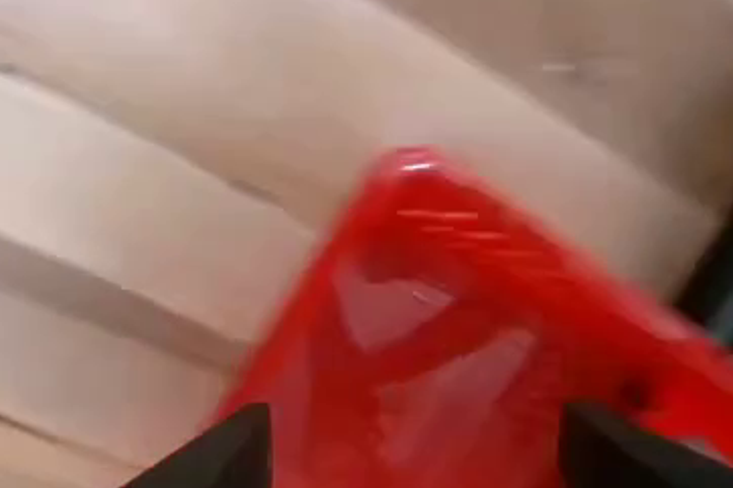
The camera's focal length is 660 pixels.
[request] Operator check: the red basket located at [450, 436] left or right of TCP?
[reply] That's right.
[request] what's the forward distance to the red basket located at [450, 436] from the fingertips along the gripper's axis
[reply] 6.5cm more.
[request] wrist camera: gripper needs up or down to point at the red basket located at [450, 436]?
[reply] Head down to aim at the red basket located at [450, 436].
